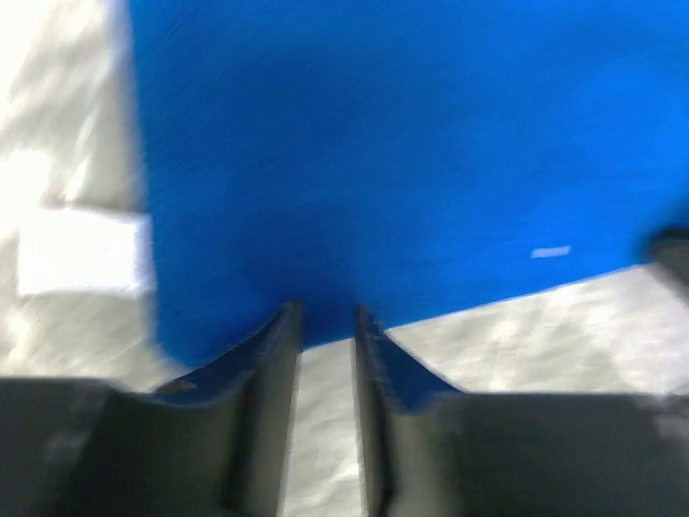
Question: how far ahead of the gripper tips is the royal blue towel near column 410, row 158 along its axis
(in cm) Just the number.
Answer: 5.4

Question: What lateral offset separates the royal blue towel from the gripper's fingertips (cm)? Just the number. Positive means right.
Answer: 3.1

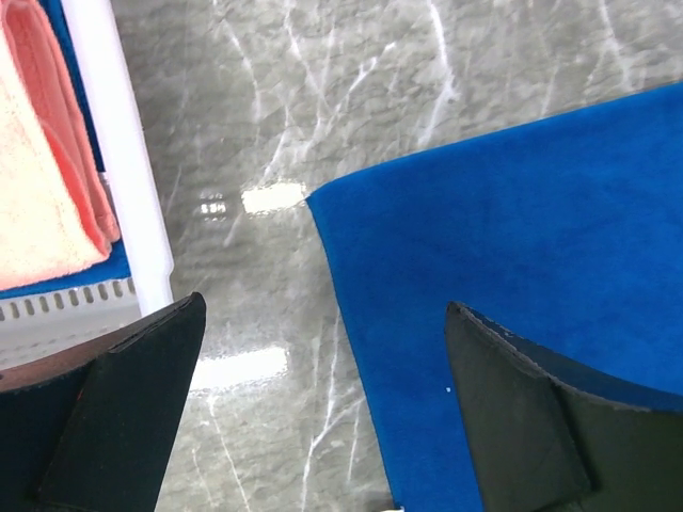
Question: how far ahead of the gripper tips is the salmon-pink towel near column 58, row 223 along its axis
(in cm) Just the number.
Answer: 4.2

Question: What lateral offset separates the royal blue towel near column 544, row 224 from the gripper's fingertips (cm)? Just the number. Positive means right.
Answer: 14.0

